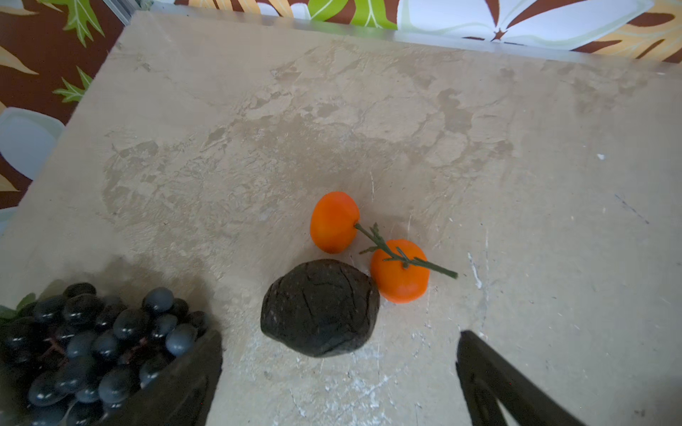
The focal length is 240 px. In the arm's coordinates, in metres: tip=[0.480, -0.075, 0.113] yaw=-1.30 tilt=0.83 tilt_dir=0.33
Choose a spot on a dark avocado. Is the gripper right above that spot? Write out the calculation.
Dark avocado: at (320, 306)
Spot straight below the gripper: (342, 336)
Offset right in the picture ≈ -0.012 m
Offset up in the picture ≈ 0.015 m
Picture right, in the arm's axes = (cos(yaw), sin(yaw)) = (cos(-1.30), sin(-1.30)) = (0.267, -0.964)
Picture up, in the arm's axes = (-sin(yaw), cos(yaw)) = (0.964, 0.267)
Move = offset right × picture right + offset up × picture up = -0.012 × (0.267, -0.964) + 0.015 × (0.964, 0.267) = (0.011, 0.016) m
New position = tip + move = (0.480, -0.075) + (0.011, 0.016) = (0.491, -0.059) m
Length of the move = √(0.011² + 0.016²) = 0.019 m
Lined up (within 0.02 m)? 0.019 < 0.02, so yes
